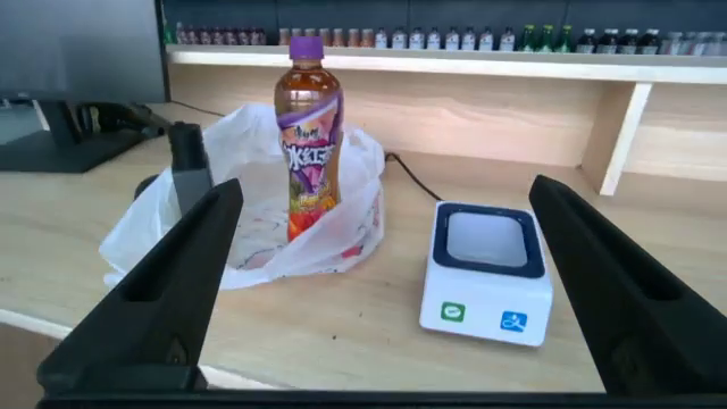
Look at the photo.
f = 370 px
Q1. Jaw opening for the scanner at (486,273) in cm? No need to be exact.
A1. approximately 9 centimeters

Q2. Estimate how far from the lens the bag at (261,216) is. Use cm. No need to be exact.
A2. approximately 47 centimeters

Q3. Please tell me the depth of the drink bottle at (309,125) as seen from the camera. Use cm. No need to be exact.
A3. approximately 32 centimeters

